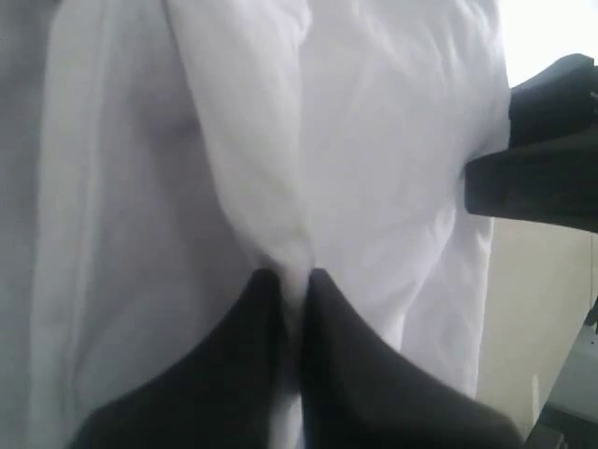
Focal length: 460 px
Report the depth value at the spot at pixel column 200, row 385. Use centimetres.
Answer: Roughly 7.1 centimetres
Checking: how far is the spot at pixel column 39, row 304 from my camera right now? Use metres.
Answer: Roughly 0.110 metres
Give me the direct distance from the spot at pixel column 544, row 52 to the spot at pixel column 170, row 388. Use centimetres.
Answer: Roughly 42.7 centimetres
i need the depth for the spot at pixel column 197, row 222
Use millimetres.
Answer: Roughly 140 millimetres
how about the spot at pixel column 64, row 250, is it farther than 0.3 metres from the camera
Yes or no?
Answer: No
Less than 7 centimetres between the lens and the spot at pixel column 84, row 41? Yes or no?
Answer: No
